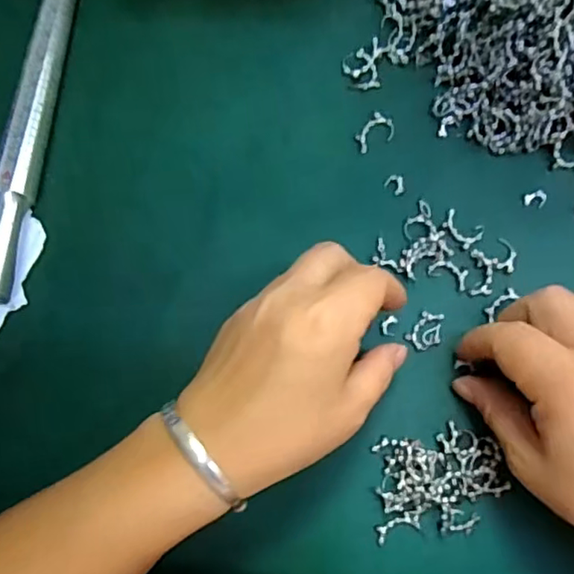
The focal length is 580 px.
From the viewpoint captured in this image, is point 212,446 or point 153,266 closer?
point 212,446

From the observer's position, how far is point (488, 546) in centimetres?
28.8

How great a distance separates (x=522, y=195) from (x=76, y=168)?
24.1cm

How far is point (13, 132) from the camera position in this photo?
0.314 m

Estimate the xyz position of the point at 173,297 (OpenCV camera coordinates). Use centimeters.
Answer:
(-6.3, 0.8, 31.4)

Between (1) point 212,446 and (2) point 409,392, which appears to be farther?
(2) point 409,392

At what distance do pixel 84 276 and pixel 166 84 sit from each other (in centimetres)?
11.4

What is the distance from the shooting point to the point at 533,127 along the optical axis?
0.321m

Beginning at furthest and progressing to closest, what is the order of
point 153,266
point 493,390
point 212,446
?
point 153,266 → point 493,390 → point 212,446

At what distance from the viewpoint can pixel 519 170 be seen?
1.086 ft

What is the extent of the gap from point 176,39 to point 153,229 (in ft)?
0.348

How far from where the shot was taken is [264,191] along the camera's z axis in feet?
1.070

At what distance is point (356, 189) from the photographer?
0.329 metres

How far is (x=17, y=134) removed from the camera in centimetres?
31.4

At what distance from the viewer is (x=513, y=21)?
1.042ft

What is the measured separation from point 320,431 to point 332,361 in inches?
1.13

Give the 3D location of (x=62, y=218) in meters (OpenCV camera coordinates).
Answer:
(-0.128, -0.037, 0.329)

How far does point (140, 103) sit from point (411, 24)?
0.150m

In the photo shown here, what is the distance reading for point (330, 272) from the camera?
0.259 meters

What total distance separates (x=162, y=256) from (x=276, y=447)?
0.141 m

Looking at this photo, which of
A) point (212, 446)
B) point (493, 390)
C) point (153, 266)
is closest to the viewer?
point (212, 446)

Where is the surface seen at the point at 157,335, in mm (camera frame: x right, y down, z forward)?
(-71, 28, 312)

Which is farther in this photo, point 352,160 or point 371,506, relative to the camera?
point 352,160
